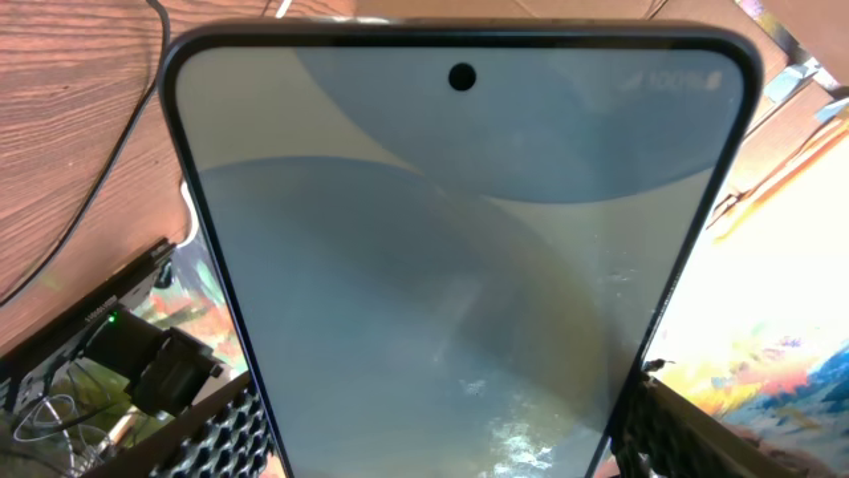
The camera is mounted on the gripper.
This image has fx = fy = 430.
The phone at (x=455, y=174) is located 54 mm from the end effector's fingertips.
